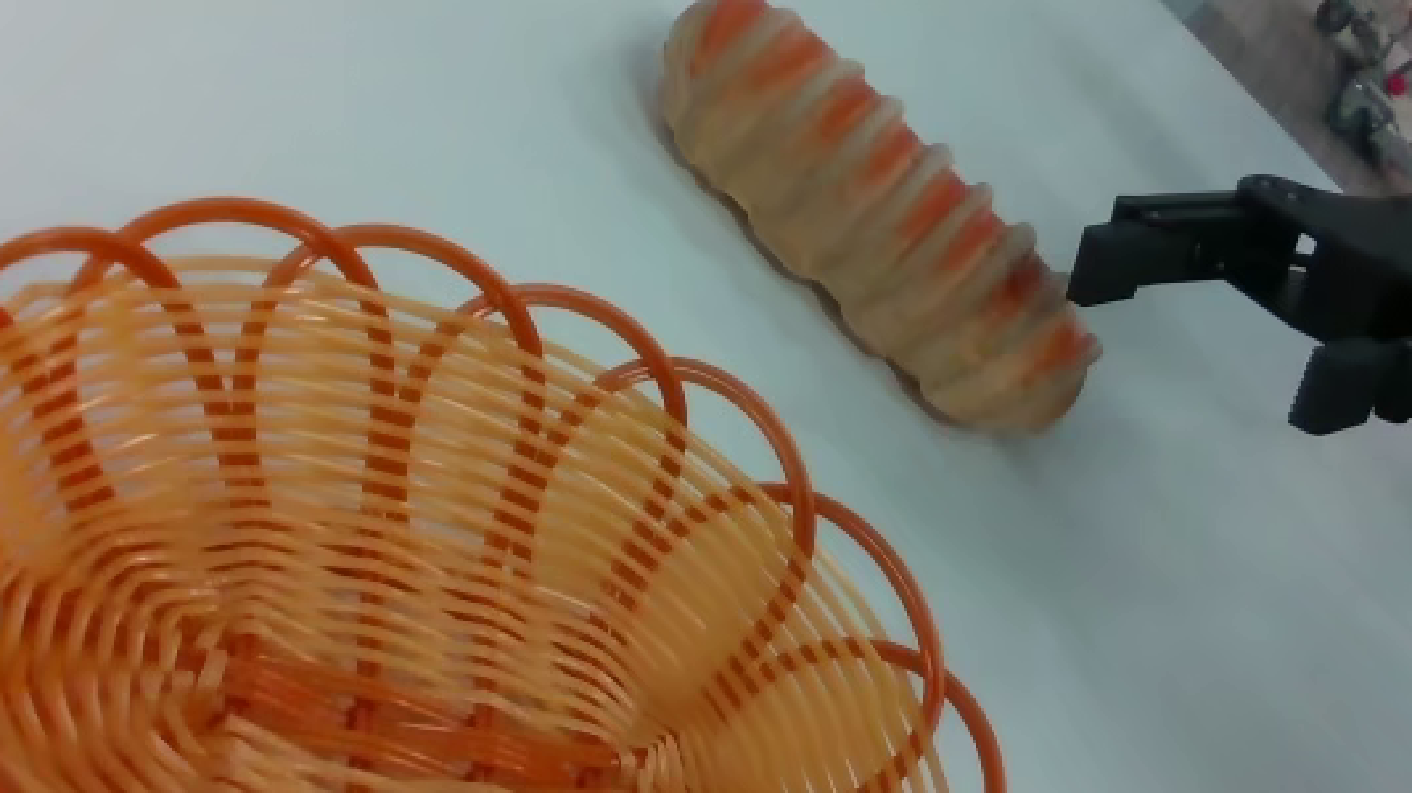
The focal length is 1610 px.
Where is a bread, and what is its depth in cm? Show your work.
Position in the image: (876, 204)
Edge pixels: (672, 27), (1068, 405)
Apparent size = √((1068 − 672)² + (405 − 27)²) = 547 px
Real size ≈ 13.5 cm
Depth = focal length × real size ÷ apparent size = 1610 × 13.5 ÷ 547 = 39.7 cm
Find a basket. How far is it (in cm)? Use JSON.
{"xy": [85, 485], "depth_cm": 22.4}
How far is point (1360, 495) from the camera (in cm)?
53.2
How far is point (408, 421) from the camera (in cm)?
25.6
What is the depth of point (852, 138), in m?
0.384
